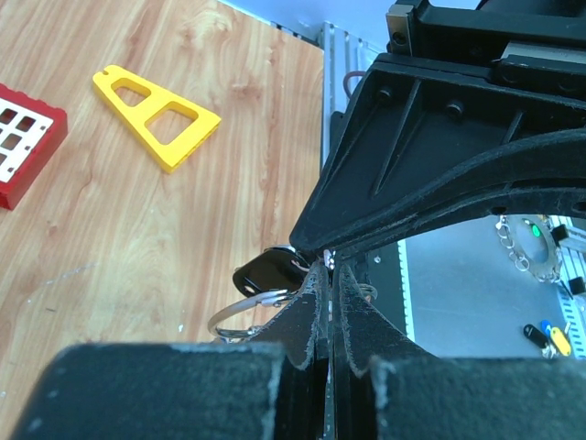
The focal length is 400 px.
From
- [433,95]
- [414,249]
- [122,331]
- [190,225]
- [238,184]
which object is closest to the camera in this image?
[433,95]

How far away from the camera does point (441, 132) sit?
147 mm

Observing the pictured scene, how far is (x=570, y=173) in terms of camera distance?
0.411 feet

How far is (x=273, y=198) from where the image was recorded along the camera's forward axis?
48.3 centimetres

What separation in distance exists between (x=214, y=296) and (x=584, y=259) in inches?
28.74

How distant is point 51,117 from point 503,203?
1.288ft

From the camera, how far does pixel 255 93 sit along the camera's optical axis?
0.548 meters

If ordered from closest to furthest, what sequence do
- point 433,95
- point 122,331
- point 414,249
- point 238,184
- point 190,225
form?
1. point 433,95
2. point 122,331
3. point 190,225
4. point 238,184
5. point 414,249

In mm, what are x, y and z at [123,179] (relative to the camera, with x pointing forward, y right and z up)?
(418, -170, 41)

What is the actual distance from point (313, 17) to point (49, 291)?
59.5 cm

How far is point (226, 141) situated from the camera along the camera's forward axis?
493 millimetres

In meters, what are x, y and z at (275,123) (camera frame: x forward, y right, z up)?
(0.540, -0.023, 0.130)

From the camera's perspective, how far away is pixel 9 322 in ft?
1.082

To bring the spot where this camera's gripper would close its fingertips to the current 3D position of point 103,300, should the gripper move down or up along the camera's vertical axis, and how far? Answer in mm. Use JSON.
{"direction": "down", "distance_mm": 51}

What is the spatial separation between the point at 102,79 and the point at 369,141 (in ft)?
1.268

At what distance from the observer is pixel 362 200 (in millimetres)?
148

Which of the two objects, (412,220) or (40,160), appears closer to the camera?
(412,220)

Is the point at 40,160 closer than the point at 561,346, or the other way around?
the point at 40,160

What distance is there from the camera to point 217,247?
0.427 m

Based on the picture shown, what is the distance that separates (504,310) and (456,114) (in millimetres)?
526

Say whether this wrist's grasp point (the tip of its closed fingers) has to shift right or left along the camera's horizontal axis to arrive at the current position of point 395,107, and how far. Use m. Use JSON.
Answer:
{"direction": "right", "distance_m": 0.027}

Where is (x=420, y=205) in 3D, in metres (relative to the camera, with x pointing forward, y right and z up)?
(0.139, 0.046, 0.005)

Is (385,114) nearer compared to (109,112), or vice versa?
(385,114)

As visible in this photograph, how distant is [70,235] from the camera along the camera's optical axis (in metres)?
0.375

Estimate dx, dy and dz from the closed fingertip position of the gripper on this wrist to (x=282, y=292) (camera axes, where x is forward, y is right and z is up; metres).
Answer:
(0.013, -0.019, -0.011)

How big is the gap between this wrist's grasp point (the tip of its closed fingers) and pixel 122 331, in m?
0.275

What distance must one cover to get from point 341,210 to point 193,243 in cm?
29.5
